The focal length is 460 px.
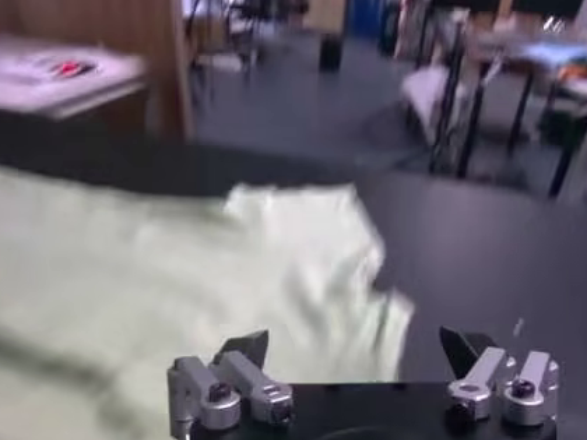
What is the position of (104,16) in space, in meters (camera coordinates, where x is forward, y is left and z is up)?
(1.509, 0.591, 0.640)

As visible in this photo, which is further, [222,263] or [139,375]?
[222,263]

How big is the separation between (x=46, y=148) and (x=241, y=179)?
0.332 m

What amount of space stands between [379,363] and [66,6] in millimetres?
1571

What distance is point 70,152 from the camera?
2.536 ft

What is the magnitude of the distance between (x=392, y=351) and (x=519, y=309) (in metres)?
0.165

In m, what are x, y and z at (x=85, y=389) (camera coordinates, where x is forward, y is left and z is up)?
(0.349, 0.153, -0.125)

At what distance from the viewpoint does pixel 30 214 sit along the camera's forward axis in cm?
58.3

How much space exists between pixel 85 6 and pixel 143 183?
110.1cm

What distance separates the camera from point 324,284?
1.592ft

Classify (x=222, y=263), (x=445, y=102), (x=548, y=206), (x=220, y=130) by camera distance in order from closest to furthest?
(x=222, y=263) → (x=548, y=206) → (x=445, y=102) → (x=220, y=130)

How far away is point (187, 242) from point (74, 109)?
0.721 metres

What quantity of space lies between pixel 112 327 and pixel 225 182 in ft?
1.110

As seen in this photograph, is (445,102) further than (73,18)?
Yes

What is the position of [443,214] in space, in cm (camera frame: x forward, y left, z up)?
(65.3, -21.9, 0.8)

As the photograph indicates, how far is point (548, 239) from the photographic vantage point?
1.974ft

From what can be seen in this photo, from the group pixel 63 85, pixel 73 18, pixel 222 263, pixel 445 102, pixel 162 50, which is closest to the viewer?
pixel 222 263

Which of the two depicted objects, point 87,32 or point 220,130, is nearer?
point 87,32

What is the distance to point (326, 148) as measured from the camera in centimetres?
329.4

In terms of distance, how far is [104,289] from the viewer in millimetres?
455

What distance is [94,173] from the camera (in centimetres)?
71.0

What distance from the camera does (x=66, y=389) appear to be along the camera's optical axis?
349 millimetres

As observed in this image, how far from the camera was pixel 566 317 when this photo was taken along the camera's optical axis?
1.484 feet
